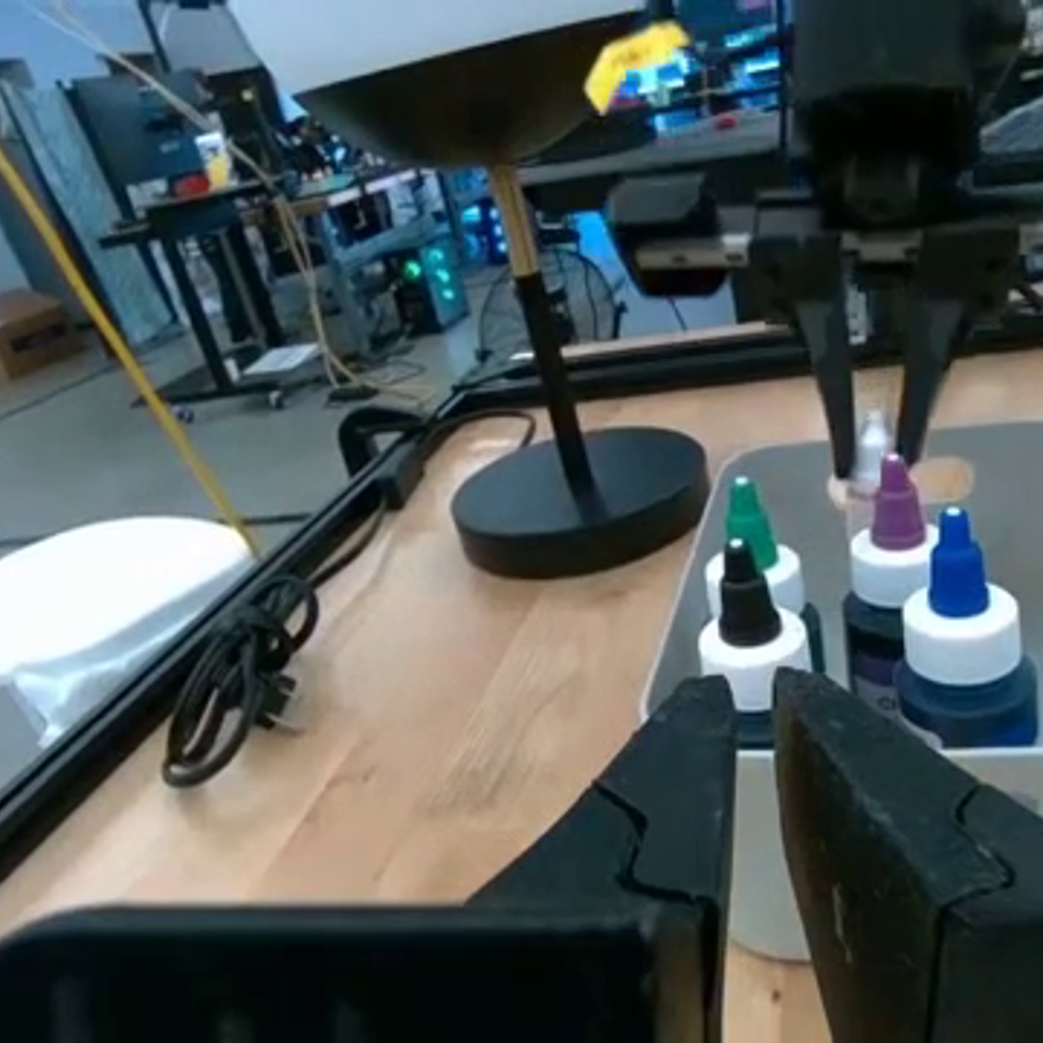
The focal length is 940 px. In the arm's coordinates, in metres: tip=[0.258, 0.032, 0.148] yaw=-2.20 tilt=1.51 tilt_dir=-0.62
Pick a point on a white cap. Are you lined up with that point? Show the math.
White cap: at (960, 650)
Spot straight below the gripper: below the picture
Offset right in the picture: about 0.051 m
Offset up in the picture: about 0.099 m
Picture right, in the arm's axes = (cos(yaw), sin(yaw)) = (cos(-2.20), sin(-2.20)) = (-0.589, -0.808)
Picture up, in the arm's axes = (-sin(yaw), cos(yaw)) = (0.808, -0.589)
Move = offset right * picture right + offset up * picture up = 0.051 * (-0.589, -0.808) + 0.099 * (0.808, -0.589) = (0.050, -0.100) m
Target = tip + move = (0.258, 0.032) + (0.050, -0.100) = (0.308, -0.068) m
Distance to move = sqrt(0.050^2 + (-0.100)^2) = 0.112 m
Lined up (within 0.02 m)? 0.112 >= 0.02, so no
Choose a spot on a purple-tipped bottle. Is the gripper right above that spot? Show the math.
Purple-tipped bottle: at (890, 551)
Spot straight below the gripper: below the picture
Offset right in the picture: about 0.045 m
Offset up in the picture: about 0.143 m
Picture right, in the arm's axes = (cos(yaw), sin(yaw)) = (cos(-2.20), sin(-2.20)) = (-0.589, -0.808)
Picture up, in the arm's axes = (-sin(yaw), cos(yaw)) = (0.808, -0.589)
Move = offset right * picture right + offset up * picture up = 0.045 * (-0.589, -0.808) + 0.143 * (0.808, -0.589) = (0.089, -0.121) m
Target = tip + move = (0.258, 0.032) + (0.089, -0.121) = (0.347, -0.089) m
Distance to move = sqrt(0.089^2 + (-0.121)^2) = 0.150 m
Lined up (within 0.02 m)? 0.150 >= 0.02, so no
